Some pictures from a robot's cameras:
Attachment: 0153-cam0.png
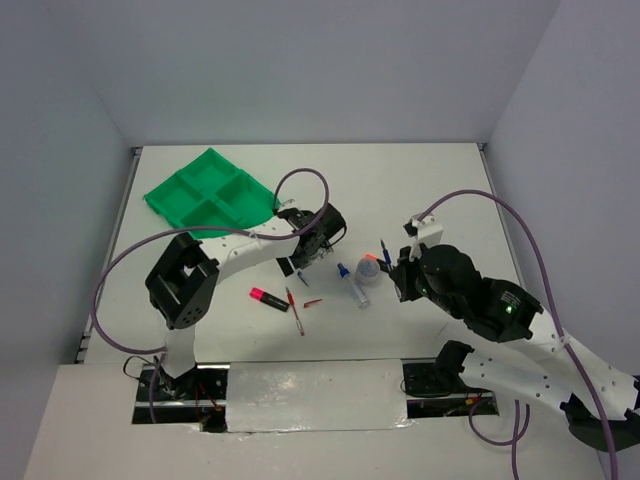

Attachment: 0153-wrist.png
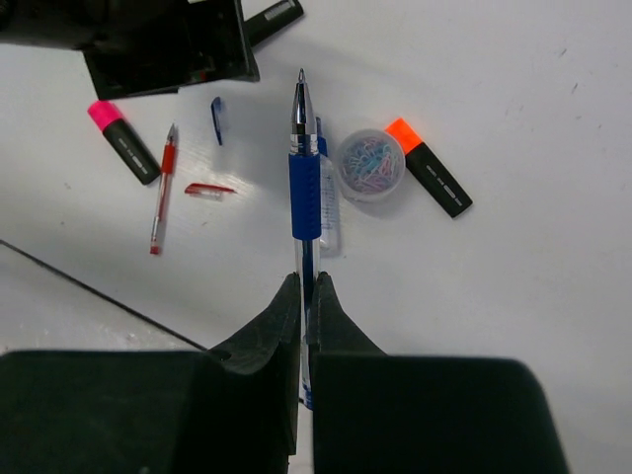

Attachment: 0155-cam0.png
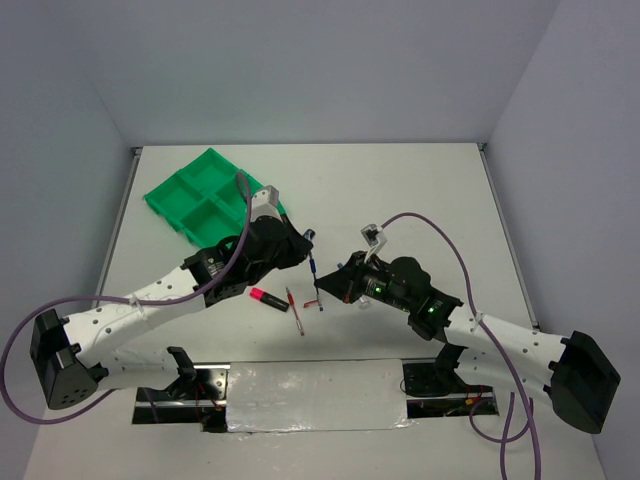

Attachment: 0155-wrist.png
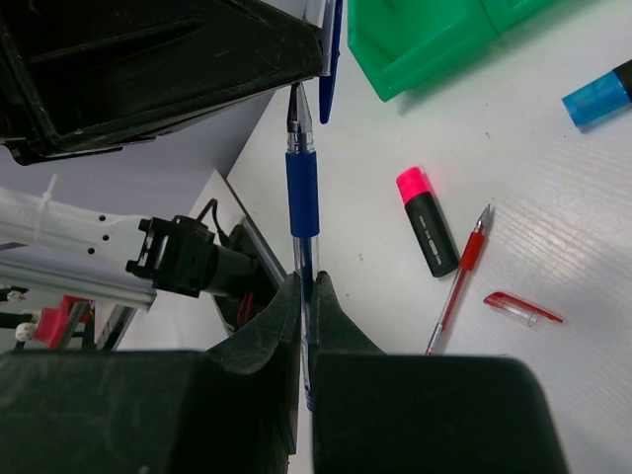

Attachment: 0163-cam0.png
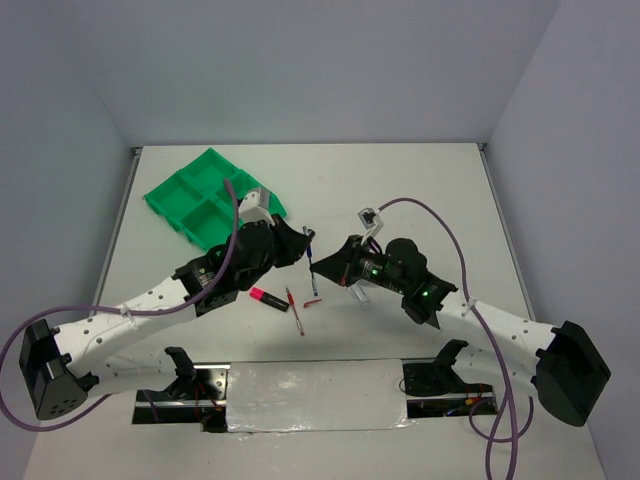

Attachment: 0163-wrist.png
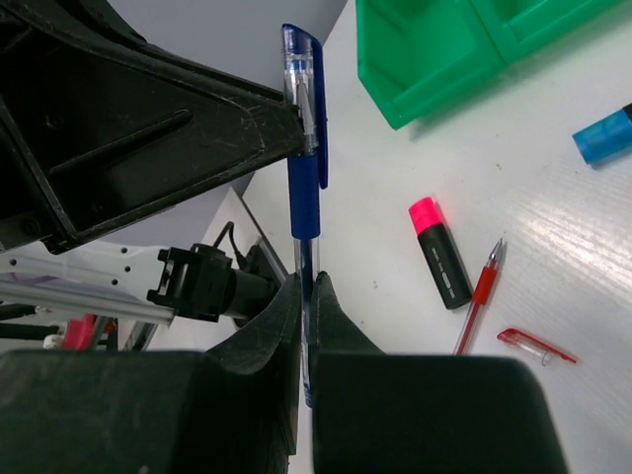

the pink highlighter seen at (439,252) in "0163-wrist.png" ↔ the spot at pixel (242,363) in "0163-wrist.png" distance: 11 inches
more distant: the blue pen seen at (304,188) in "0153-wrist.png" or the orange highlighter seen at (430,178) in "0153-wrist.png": the orange highlighter
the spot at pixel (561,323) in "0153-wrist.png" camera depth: 13 inches
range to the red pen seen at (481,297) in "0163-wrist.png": 12 inches
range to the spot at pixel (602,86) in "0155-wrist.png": 10 inches
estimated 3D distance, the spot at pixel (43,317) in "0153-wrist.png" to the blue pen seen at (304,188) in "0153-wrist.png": 16 inches
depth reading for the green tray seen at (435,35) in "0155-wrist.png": 14 inches
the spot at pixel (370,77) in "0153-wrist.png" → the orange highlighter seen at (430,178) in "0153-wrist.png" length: 5 inches
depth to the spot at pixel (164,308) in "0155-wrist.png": 29 inches
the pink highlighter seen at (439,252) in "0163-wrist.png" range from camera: 13 inches
